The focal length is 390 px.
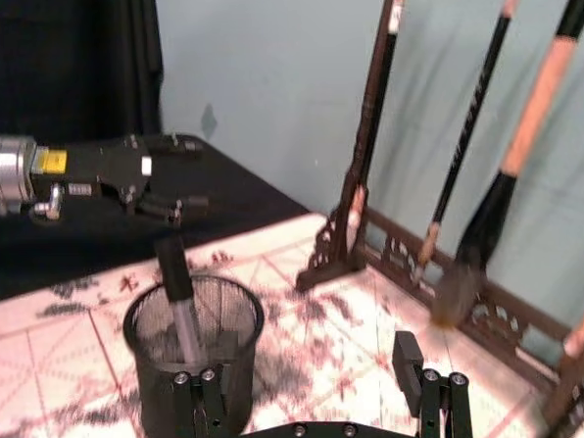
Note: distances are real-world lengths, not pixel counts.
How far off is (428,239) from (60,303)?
35.6cm

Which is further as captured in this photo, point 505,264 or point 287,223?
point 287,223

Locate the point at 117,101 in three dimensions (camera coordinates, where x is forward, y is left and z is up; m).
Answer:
(0.907, 0.409, 0.276)

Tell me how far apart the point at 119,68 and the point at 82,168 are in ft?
2.093

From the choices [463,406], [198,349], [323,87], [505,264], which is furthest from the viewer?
[323,87]

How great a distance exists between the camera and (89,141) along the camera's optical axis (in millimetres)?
926

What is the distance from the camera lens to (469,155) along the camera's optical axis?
15.83 inches

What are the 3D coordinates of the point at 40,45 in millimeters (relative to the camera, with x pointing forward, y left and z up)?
(793, 514, 355)

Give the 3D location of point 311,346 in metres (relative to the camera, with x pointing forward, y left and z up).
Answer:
(0.364, -0.018, -0.121)

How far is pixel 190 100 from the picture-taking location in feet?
2.793

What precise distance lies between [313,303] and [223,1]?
553mm

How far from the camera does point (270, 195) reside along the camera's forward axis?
2.087 ft

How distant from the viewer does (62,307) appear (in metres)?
0.377

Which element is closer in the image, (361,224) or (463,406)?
(463,406)

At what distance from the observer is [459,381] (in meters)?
0.131

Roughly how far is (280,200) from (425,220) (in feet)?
0.801

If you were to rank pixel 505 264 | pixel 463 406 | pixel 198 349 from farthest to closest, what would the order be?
pixel 505 264
pixel 198 349
pixel 463 406

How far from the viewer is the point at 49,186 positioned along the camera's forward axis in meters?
0.336

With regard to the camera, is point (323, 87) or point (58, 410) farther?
point (323, 87)

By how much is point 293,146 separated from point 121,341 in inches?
15.30

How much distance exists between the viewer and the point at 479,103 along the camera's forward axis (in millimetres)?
266

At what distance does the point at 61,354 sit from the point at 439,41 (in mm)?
468

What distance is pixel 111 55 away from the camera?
0.871 m
